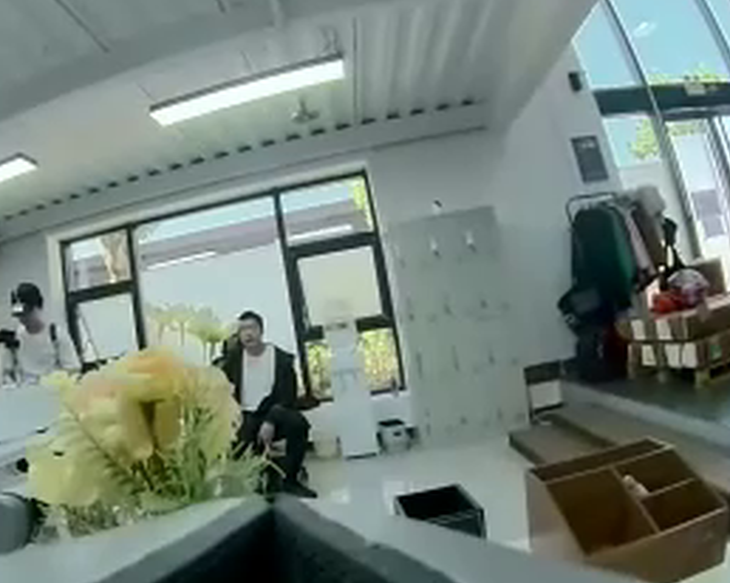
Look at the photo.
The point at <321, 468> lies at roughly 3135 mm from the camera.
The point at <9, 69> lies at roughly 1731 mm from the camera.
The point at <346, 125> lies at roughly 3770 mm from the camera.
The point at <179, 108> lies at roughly 2165 mm from the camera.
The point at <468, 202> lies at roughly 3820 mm from the camera.
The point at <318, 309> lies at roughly 4077 mm from the camera.
